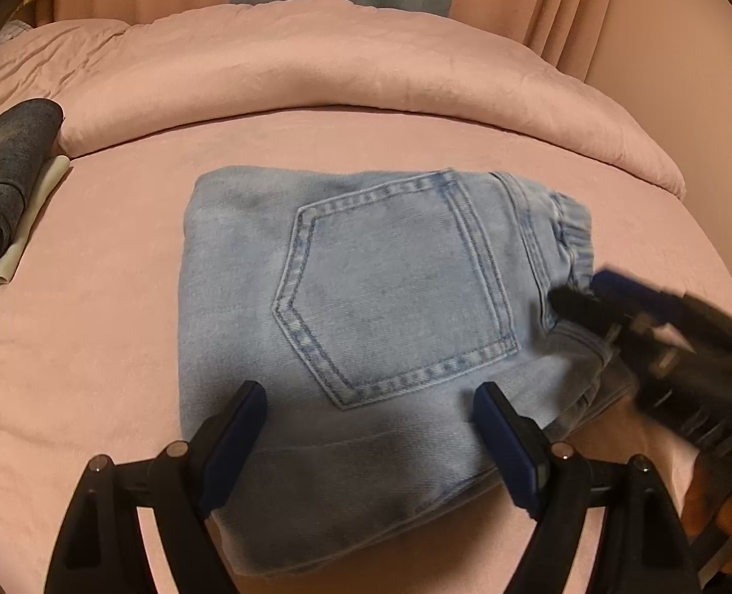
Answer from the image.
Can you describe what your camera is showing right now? A folded piece of light blue denim clothing lies on a bed with pinkish-peach bedding. Two black gripper fingers with blue pads reach in from the bottom, and another dark gripper is at the right edge. Some other folded fabric sits at the far left, and there are curtains at the back.
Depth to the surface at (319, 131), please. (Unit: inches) 9.6 inches
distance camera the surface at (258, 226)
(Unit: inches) 5.6 inches
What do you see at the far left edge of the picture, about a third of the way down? It is a dark grey piece of folded or rolled fabric, with something pale beneath it.
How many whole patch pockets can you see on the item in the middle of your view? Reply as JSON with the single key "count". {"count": 1}
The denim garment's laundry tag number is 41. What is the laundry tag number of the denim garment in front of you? The denim garment's laundry tag number is 41.
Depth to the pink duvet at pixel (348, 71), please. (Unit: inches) 9.8 inches
